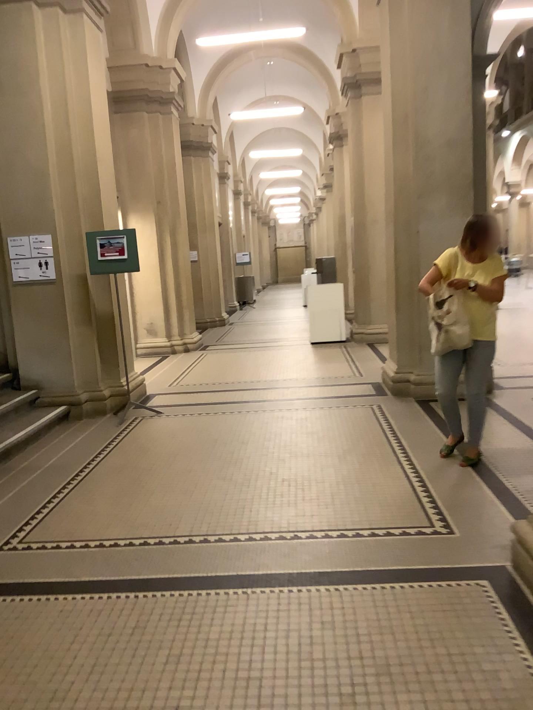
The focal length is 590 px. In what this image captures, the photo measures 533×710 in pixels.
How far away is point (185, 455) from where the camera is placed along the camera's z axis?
4.47 meters

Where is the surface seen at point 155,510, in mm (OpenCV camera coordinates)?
(-664, 932, 3514)

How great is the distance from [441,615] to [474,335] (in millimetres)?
2024

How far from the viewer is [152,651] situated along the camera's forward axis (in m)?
2.22

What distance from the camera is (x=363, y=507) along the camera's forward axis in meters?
3.37

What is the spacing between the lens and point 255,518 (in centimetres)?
331

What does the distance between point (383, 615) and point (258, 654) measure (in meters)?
0.53

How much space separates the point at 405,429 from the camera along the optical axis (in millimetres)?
4770

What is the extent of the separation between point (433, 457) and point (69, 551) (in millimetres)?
2431

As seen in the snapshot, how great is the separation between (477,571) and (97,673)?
5.31ft

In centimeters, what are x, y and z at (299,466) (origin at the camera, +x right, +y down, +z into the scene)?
(22, 78, 410)

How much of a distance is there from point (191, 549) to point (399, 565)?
1.03 m

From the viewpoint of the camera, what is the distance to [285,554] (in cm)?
288

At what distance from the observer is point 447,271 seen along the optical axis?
388 cm

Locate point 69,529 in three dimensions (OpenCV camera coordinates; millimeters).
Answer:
(-1111, 993, 3330)

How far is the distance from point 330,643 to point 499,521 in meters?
1.34

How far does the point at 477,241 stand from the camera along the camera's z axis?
12.6 ft

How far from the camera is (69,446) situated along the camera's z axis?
4.89 metres
